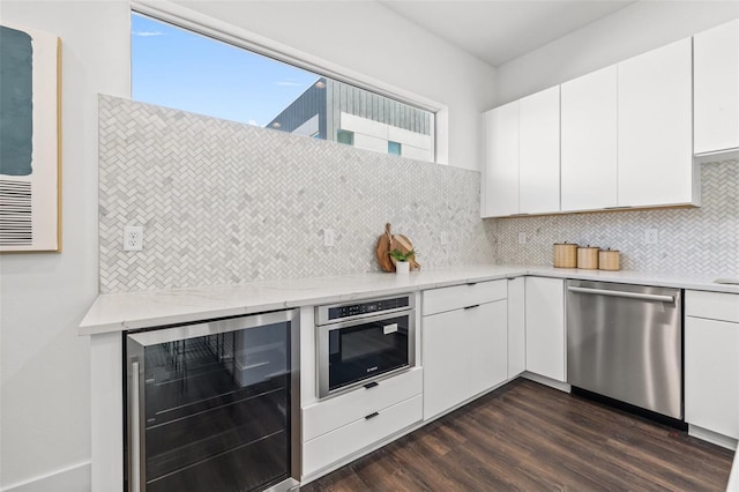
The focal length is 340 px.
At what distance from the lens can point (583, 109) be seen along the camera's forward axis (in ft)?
8.75

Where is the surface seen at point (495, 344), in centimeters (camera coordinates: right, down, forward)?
(94, 73, 250)

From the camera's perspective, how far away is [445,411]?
2.17m

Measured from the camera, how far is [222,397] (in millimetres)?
1294

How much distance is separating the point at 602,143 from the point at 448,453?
2.46m

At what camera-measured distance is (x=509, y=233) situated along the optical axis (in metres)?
3.58

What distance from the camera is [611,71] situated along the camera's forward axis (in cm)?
250

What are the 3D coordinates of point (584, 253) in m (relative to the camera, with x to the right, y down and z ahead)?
(1.80, 0.06, 2.81)

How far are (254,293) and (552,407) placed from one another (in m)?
2.16

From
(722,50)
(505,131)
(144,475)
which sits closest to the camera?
(144,475)

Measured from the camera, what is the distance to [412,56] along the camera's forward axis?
2.85m

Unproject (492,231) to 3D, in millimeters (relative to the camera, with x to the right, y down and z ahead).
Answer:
(1326, -156, 3629)

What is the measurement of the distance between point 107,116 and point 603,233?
138 inches

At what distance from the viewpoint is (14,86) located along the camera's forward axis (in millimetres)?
1381

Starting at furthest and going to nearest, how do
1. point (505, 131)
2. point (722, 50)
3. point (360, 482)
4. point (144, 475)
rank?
point (505, 131)
point (722, 50)
point (360, 482)
point (144, 475)

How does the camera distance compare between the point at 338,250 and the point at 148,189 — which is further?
the point at 338,250

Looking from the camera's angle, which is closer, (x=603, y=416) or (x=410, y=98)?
(x=603, y=416)

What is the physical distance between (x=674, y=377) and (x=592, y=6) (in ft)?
9.09

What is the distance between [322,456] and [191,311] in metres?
0.94

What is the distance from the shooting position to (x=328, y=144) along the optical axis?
7.68 feet

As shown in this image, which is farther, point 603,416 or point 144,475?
point 603,416

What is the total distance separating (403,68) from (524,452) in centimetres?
282

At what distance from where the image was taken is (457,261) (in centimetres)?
322
